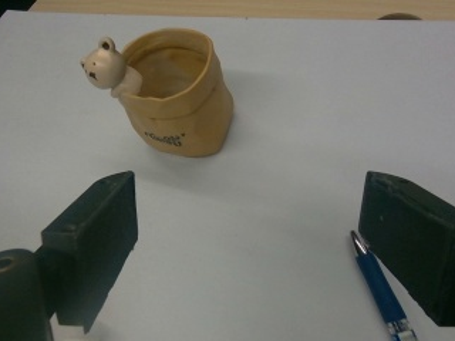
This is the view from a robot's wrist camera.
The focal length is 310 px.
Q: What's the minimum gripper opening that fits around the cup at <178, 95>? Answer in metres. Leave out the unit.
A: 0.07
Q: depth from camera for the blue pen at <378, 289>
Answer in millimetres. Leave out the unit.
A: 175
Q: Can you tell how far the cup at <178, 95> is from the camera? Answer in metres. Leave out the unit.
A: 0.19
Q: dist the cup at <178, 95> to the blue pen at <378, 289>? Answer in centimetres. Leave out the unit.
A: 16
